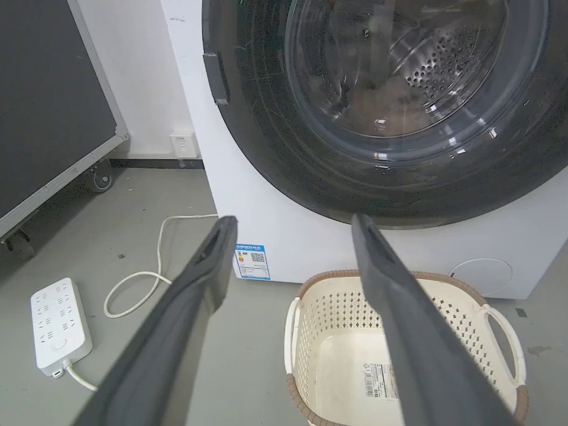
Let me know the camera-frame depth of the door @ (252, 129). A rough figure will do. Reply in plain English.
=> Somewhere near 16 inches.
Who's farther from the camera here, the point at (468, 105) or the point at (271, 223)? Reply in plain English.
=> I think the point at (271, 223).
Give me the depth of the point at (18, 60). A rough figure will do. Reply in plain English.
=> Maybe 29 inches.
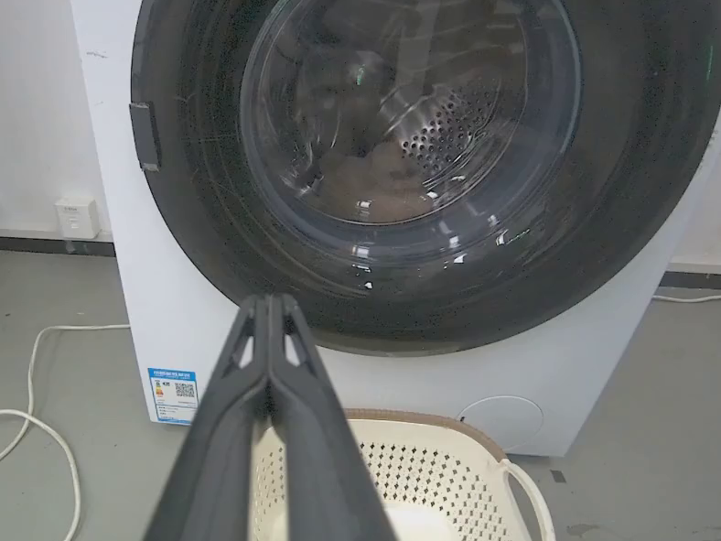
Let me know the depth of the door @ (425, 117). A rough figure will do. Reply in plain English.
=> Somewhere near 19 inches.
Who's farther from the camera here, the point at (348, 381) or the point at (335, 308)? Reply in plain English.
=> I think the point at (348, 381).
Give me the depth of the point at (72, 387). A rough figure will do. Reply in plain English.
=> Maybe 28 inches.
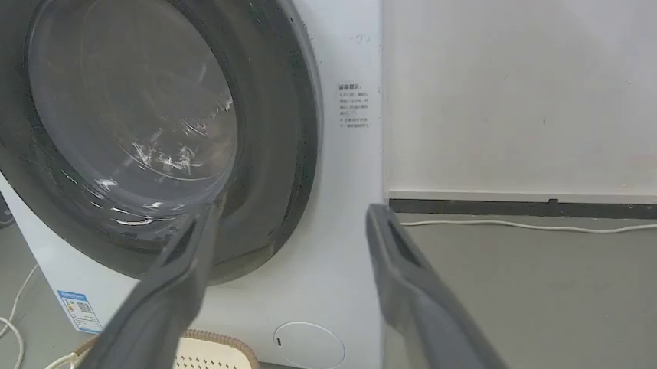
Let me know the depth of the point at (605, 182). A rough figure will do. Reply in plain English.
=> Somewhere near 37 inches.
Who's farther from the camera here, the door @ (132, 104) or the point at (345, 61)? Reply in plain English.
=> I think the door @ (132, 104).
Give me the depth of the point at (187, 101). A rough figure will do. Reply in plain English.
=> Maybe 18 inches.
